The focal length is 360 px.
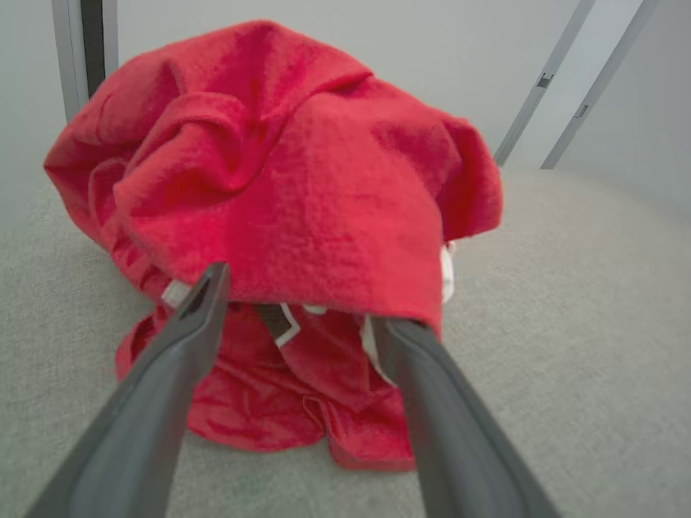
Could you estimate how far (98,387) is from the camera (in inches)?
5.43

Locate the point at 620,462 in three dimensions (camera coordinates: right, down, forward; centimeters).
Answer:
(13.2, 9.8, 18.0)

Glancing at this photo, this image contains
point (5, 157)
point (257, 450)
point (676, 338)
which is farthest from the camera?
point (5, 157)

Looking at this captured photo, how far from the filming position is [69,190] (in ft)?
0.471

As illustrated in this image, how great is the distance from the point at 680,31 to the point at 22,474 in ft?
3.604

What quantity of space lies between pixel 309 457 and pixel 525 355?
14.7 centimetres

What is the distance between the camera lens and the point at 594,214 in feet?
1.522

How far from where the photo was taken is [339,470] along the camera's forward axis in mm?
138

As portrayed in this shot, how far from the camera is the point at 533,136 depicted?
1.045m

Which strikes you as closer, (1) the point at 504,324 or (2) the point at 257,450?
(2) the point at 257,450

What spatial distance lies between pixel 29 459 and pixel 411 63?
0.816 m

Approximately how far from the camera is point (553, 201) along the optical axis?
0.465 metres

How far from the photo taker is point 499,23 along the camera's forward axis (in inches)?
31.10

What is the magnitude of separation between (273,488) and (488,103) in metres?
1.030

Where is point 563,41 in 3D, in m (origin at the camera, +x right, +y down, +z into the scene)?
(0.539, -0.539, 0.913)

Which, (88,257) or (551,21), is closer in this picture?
(88,257)

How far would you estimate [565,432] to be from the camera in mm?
184

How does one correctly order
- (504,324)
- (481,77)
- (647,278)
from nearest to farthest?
(504,324)
(647,278)
(481,77)

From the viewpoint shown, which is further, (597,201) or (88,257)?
(597,201)

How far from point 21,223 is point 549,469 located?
1.139 feet

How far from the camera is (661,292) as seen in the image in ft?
1.117

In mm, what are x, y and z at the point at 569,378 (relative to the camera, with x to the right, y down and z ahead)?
(127, 69, 215)

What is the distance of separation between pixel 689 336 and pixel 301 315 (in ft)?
1.077
